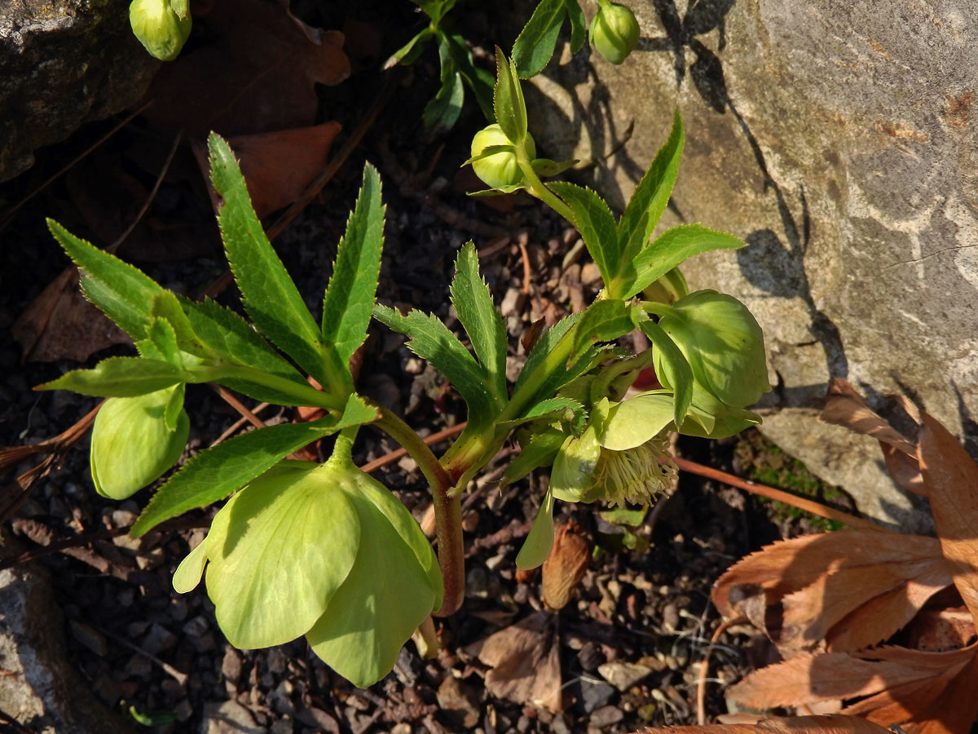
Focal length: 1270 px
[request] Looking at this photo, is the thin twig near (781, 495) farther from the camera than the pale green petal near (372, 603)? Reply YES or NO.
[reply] YES
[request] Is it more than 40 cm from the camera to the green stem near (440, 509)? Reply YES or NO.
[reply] NO
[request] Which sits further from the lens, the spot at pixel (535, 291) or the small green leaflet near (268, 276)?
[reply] The spot at pixel (535, 291)
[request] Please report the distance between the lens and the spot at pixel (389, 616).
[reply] ~21.7 cm
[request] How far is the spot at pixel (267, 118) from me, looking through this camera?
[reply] ~32.4 cm
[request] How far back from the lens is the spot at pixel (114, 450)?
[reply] ~21.3 cm
